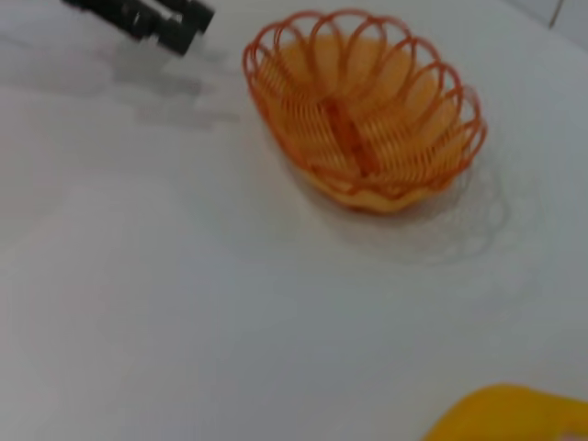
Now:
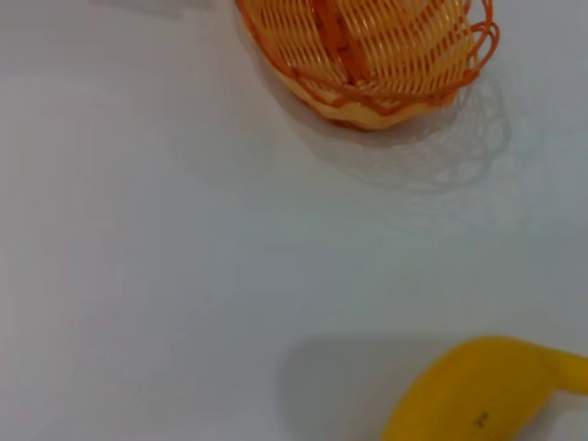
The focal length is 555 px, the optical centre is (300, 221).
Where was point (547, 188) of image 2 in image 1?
[546, 259]
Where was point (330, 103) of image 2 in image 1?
[345, 192]
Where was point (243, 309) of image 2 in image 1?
[276, 370]
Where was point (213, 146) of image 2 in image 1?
[248, 232]
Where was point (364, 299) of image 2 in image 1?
[383, 360]
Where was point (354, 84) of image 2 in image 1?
[366, 176]
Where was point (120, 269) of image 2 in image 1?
[170, 338]
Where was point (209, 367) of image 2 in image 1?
[247, 422]
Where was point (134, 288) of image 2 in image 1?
[182, 354]
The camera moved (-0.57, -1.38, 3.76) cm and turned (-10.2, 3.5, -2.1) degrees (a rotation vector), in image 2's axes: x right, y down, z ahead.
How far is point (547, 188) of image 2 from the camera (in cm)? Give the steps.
Match in image 1: (546, 259)
Lens distortion: small
With the camera's turn undone = (546, 259) rotated by (10.2, -3.5, 2.1) degrees = (507, 168)
Parallax in x = 507 - 547 = -40 px
Pixels from centre = 507 - 300 = 207 px
Depth = (focal length × move right - pixels from centre × move ahead) / parallax = (555 × (-0.57) - 207 × 3.76) / (-40) = (-316.35 - 778.32) / (-40) = -1094.67 / (-40) = 27.4 cm
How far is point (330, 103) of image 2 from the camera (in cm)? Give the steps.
Match in image 1: (345, 192)
Lens distortion: small
With the camera's turn undone = (345, 192) rotated by (10.2, -3.5, 2.1) degrees = (315, 92)
Parallax in x = 315 - 330 = -15 px
Pixels from centre = 315 - 300 = 15 px
Depth = (focal length × move right - pixels from centre × move ahead) / parallax = (555 × (-0.57) - 15 × 3.76) / (-15) = (-316.35 - 56.4) / (-15) = -372.75 / (-15) = 24.9 cm
